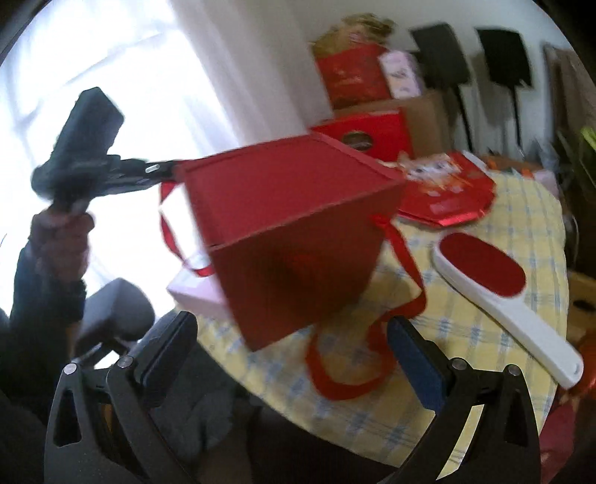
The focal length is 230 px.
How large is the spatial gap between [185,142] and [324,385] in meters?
0.67

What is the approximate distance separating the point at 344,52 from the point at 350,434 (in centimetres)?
93.3

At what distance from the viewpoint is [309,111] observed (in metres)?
0.69

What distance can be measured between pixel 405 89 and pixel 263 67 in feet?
1.52

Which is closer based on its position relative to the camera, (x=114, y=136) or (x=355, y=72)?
(x=114, y=136)

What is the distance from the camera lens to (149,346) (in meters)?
0.07

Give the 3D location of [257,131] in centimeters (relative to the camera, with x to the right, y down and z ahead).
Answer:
(-9.9, -32.1, 58.0)

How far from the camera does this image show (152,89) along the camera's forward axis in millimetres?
452

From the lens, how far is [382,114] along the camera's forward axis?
57.6 centimetres

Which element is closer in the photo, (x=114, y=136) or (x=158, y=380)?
(x=158, y=380)

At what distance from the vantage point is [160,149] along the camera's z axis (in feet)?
1.77

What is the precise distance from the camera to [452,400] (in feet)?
0.16

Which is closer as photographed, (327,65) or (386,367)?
(386,367)

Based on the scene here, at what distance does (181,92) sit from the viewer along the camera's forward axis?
1.596ft

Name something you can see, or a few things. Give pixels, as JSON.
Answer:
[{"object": "white-handled lint brush", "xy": [495, 294]}, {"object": "box", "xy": [298, 231]}]

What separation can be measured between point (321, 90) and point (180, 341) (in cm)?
89.2

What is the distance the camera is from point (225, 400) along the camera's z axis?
0.831ft

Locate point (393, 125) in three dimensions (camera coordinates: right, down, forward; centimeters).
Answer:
(30.7, -36.7, 57.8)
